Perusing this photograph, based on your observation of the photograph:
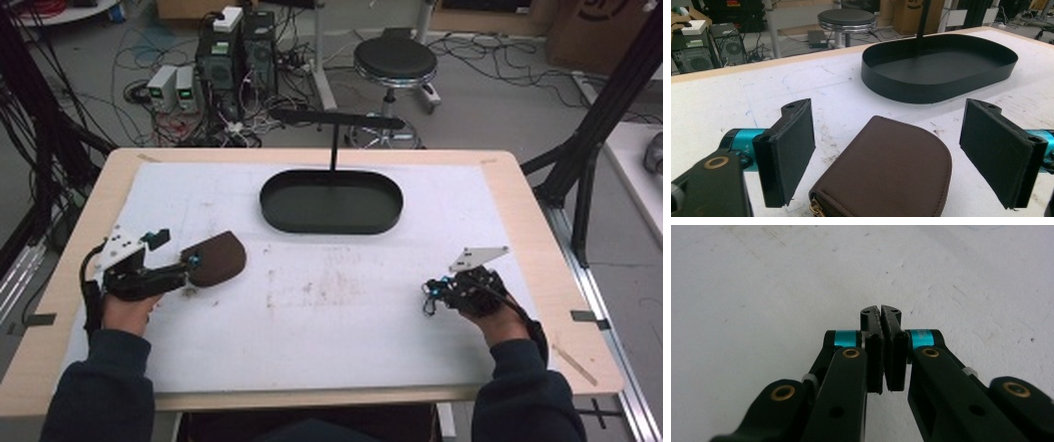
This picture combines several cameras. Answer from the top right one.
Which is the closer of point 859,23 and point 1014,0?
point 859,23

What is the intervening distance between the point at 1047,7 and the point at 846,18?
3.902 meters

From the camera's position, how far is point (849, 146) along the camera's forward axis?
7.19 inches

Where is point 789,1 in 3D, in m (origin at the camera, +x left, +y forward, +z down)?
(0.590, 1.786, -0.869)

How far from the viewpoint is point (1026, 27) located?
10.939 ft

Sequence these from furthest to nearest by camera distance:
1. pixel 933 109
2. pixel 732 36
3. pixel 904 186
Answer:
pixel 732 36, pixel 933 109, pixel 904 186

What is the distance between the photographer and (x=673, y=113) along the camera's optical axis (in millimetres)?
256

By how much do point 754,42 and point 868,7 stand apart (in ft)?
4.955

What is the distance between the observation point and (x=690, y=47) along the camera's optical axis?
1.159 metres

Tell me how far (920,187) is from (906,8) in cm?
265.0

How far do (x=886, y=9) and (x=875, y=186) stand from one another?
9.874 feet

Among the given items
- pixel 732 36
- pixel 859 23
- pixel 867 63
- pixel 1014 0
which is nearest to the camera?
pixel 867 63

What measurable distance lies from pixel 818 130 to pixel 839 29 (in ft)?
3.081

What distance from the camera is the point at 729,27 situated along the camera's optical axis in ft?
4.853

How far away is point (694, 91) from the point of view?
29.5cm

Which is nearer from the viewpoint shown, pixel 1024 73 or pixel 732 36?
pixel 1024 73

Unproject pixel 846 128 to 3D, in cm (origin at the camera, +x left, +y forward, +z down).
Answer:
(1.8, 24.7, 2.2)

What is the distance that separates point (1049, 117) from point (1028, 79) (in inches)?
4.61

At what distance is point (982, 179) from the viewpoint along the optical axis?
195mm

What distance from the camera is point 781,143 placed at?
75 mm

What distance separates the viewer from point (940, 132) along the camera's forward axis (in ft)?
0.808

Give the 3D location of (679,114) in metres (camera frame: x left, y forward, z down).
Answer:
(0.210, 0.254, 0.008)

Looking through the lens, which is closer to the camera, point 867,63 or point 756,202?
point 756,202
